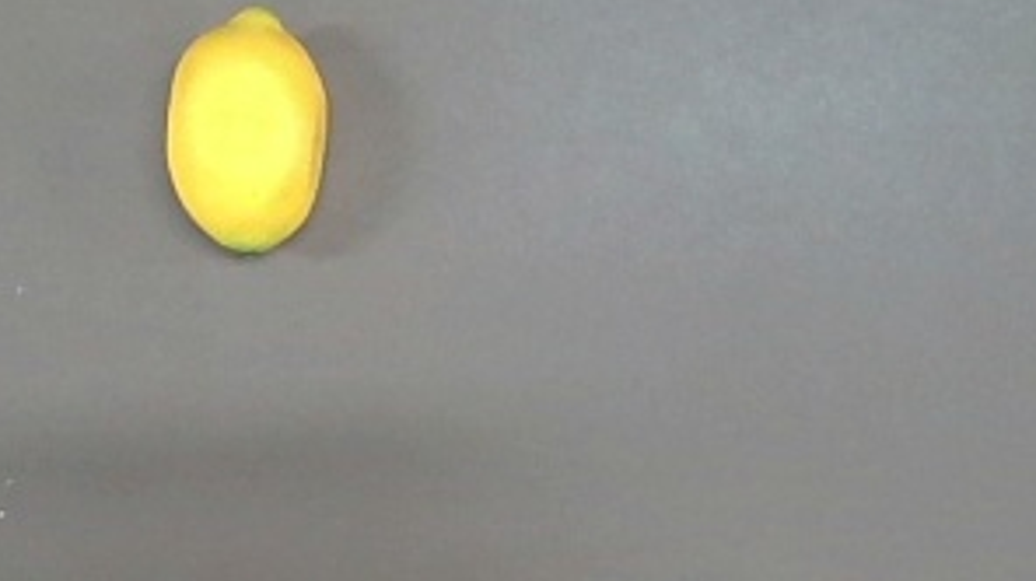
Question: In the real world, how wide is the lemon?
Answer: 5.6 cm

